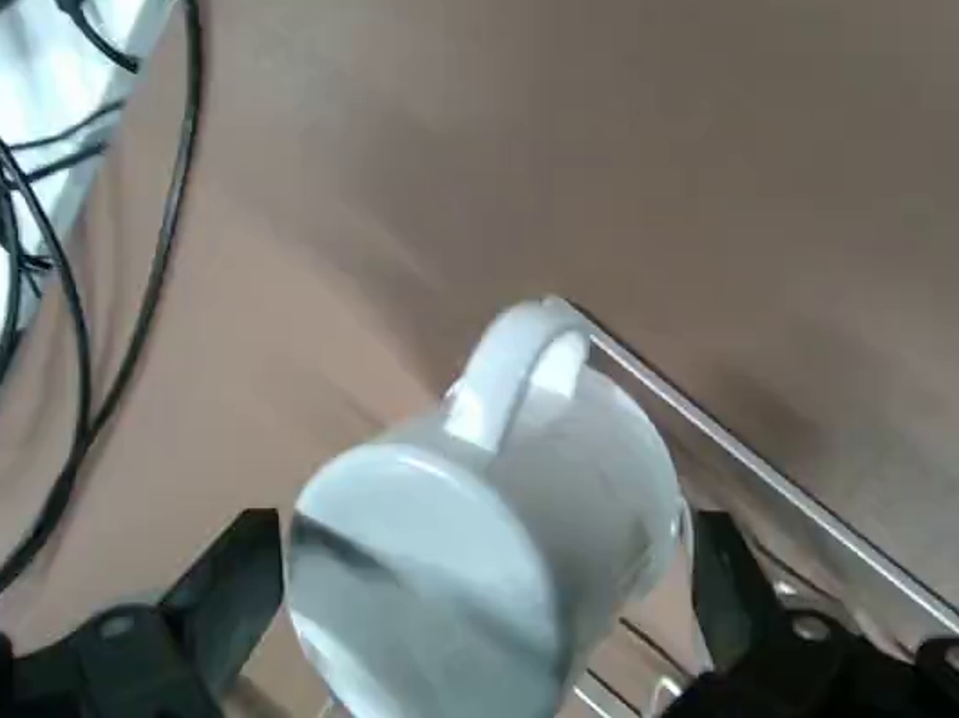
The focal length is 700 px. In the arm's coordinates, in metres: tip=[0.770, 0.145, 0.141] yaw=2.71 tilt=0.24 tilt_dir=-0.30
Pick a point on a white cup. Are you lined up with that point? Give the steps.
White cup: at (489, 530)
Where the gripper would land: (490, 521)
Offset right in the picture ≈ 0.006 m
Offset up in the picture ≈ 0.007 m
Picture right, in the arm's axes = (cos(yaw), sin(yaw)) = (cos(2.71), sin(2.71)) = (-0.908, 0.418)
Picture up, in the arm's axes = (-sin(yaw), cos(yaw)) = (-0.418, -0.908)
Move = offset right × picture right + offset up × picture up = 0.006 × (-0.908, 0.418) + 0.007 × (-0.418, -0.908) = (-0.008, -0.004) m
New position = tip + move = (0.770, 0.145) + (-0.008, -0.004) = (0.762, 0.141) m
Distance to move = √((-0.008)² + (-0.004)²) = 0.009 m
Lined up (within 0.02 m)? 0.009 < 0.02, so yes
